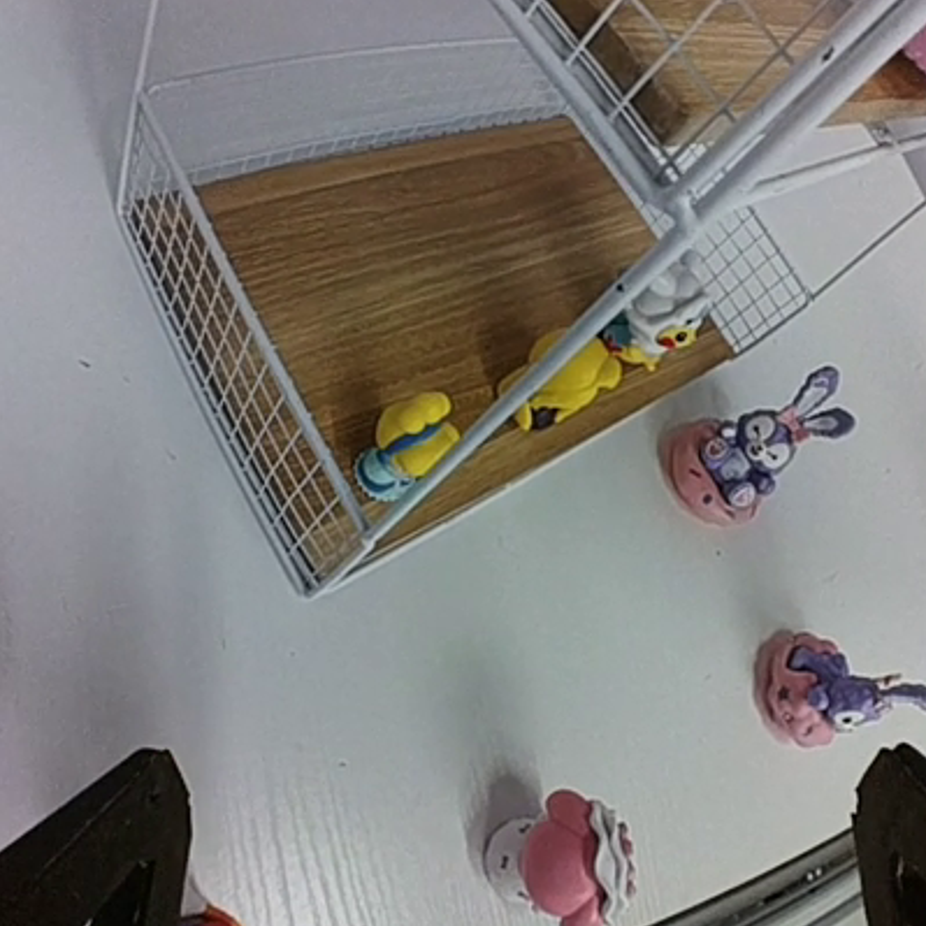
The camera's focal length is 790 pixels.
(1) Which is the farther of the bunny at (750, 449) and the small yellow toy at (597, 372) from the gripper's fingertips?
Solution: the bunny
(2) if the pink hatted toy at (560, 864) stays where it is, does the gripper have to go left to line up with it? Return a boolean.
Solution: false
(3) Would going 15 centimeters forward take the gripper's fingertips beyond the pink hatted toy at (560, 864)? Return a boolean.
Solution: true
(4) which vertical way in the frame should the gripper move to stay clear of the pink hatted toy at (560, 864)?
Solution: up
